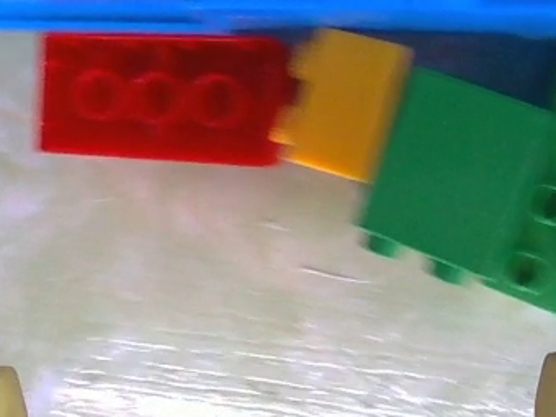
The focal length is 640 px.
Query: If the red brick located at <162, 97> tows the orange-yellow brick located at <349, 103> behind it, which way is the pair heading in the image, left or right?
Result: left
Query: To move the view from the orange-yellow brick located at <349, 103> over to the red brick located at <162, 97>, should the frame pan right or left?
Result: left
